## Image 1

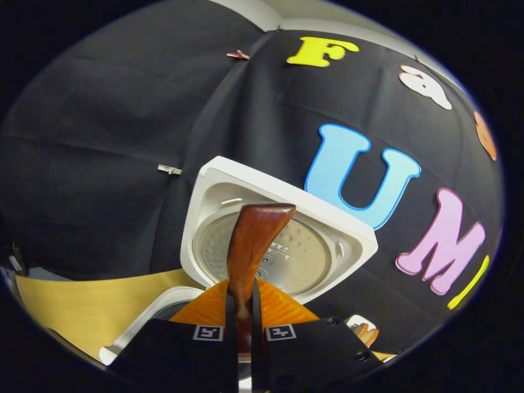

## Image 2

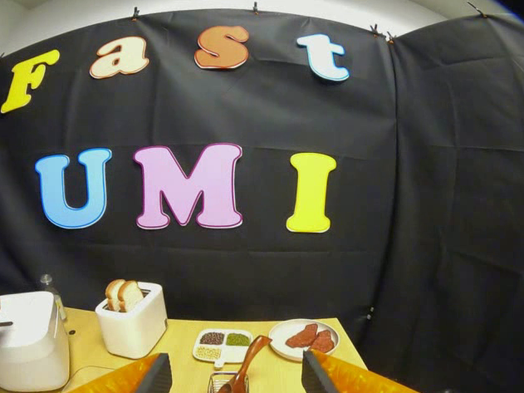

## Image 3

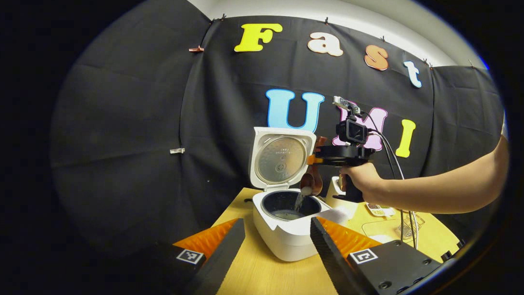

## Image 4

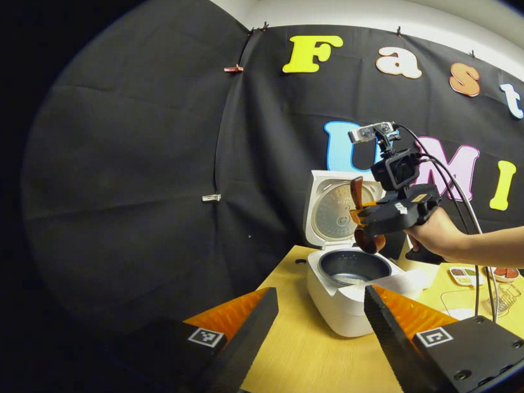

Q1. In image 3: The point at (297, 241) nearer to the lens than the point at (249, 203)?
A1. Yes

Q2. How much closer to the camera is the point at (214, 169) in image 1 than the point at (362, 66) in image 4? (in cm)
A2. 52.7cm

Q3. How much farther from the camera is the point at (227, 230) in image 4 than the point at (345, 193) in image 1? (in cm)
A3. 52.5cm

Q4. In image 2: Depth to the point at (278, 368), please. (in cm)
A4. 51.5cm

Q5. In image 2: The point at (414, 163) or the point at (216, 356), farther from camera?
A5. The point at (414, 163)

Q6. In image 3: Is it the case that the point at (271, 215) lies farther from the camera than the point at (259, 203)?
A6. No

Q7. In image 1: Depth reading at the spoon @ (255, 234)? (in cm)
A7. 9.3cm

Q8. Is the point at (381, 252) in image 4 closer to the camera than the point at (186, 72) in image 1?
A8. No

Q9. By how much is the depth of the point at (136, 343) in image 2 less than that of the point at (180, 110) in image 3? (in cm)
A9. 30.5cm

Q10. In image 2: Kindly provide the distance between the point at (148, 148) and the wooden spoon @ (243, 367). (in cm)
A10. 79.6cm

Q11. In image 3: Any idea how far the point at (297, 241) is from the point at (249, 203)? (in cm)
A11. 44.7cm

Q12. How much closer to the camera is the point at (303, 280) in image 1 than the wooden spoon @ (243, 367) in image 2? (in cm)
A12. 17.6cm

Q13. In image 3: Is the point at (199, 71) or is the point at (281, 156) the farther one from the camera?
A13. The point at (199, 71)

